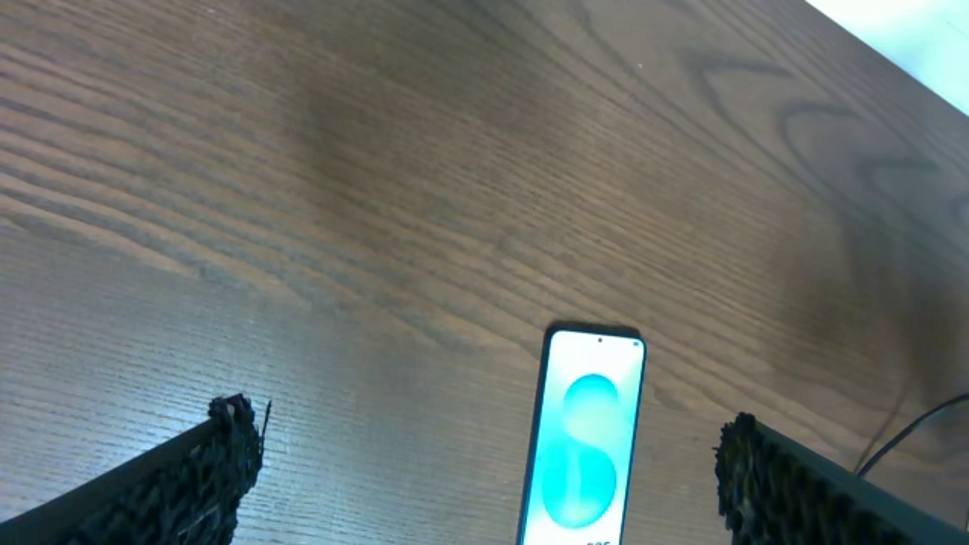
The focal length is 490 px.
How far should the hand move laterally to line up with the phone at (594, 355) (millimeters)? right: 70
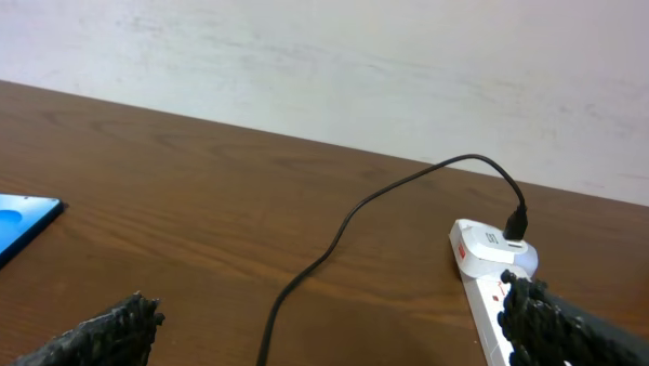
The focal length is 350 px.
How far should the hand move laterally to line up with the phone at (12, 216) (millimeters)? left: 300
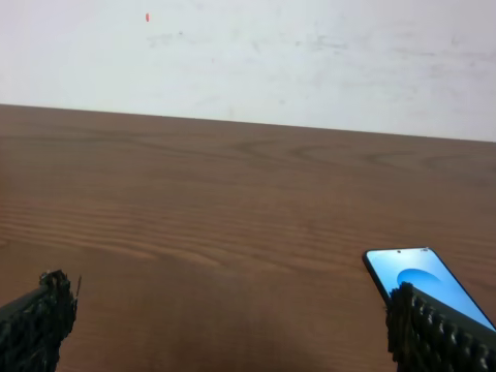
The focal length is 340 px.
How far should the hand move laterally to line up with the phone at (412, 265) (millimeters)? right: 174
